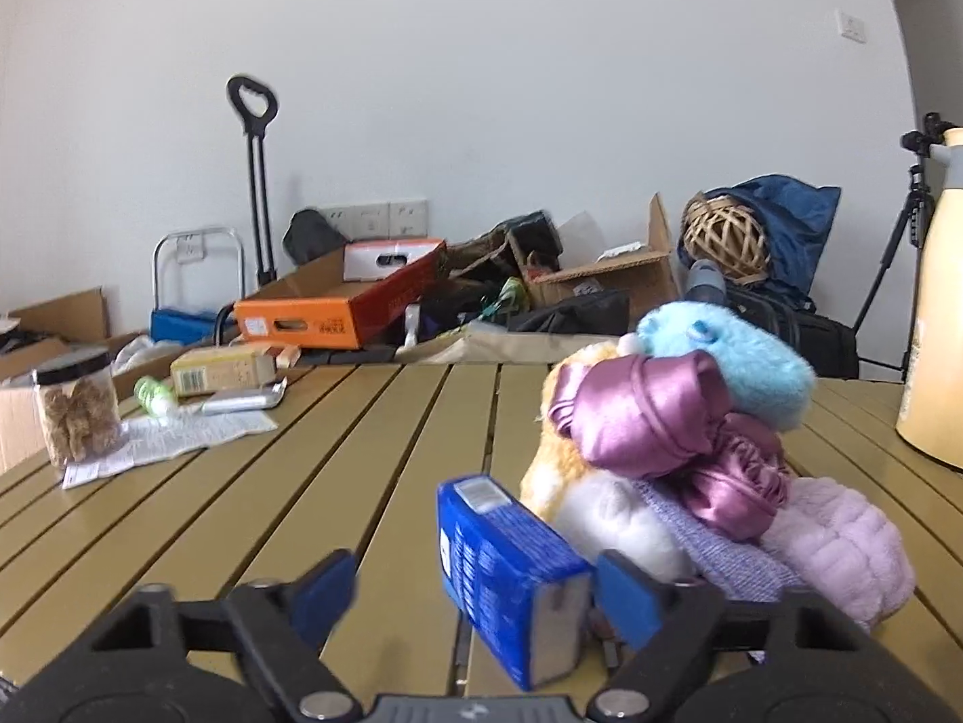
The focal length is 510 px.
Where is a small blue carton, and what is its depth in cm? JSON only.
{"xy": [511, 574], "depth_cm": 15.4}
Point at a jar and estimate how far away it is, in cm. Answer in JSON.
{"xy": [74, 388], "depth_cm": 34.4}
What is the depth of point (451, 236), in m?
1.092
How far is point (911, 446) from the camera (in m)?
0.349
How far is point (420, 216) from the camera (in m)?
1.078
